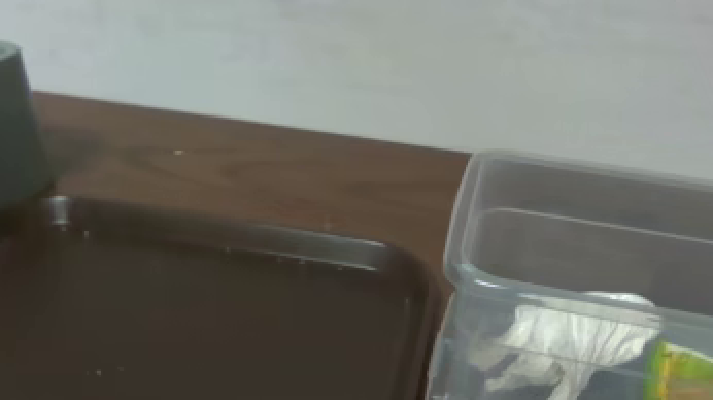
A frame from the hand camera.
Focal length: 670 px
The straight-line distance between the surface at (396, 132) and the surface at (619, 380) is 0.389 m.
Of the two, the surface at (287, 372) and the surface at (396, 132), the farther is the surface at (396, 132).
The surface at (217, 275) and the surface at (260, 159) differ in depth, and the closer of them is the surface at (217, 275).
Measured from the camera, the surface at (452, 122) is 0.606 m away.
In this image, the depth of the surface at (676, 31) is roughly 0.527 m.
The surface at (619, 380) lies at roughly 0.266 m from the camera.
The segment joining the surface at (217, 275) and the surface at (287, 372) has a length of 0.100 m.
